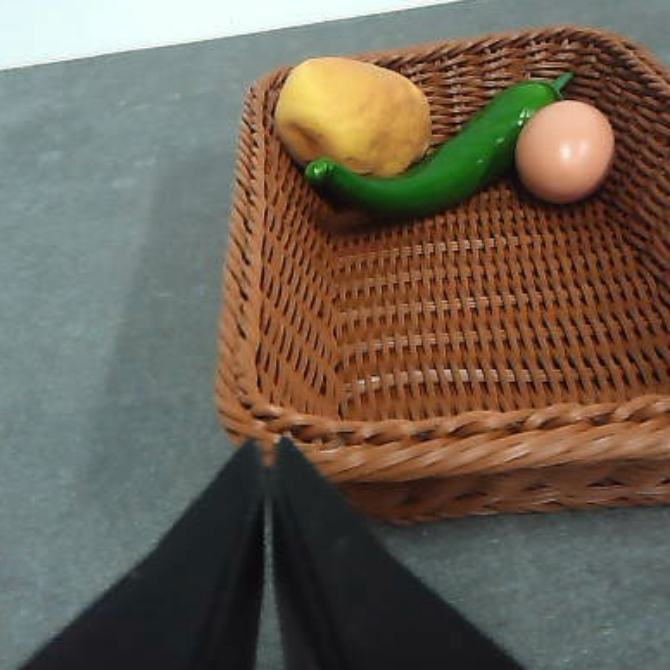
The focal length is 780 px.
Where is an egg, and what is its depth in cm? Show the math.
Pixel: (563, 147)
Opposite edges: (548, 201), (581, 102)
Apparent size = √((581 − 548)² + (201 − 102)²) = 104 px
Actual size ≈ 4.9 cm
Depth = focal length × actual size / apparent size = 780 × 4.9 / 104 = 36.8 cm
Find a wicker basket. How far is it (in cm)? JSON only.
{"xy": [506, 351], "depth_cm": 29.9}
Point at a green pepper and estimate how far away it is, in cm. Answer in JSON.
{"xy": [475, 156], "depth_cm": 38.2}
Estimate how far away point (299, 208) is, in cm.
35.8
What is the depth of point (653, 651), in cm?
20.6
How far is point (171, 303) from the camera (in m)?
0.374
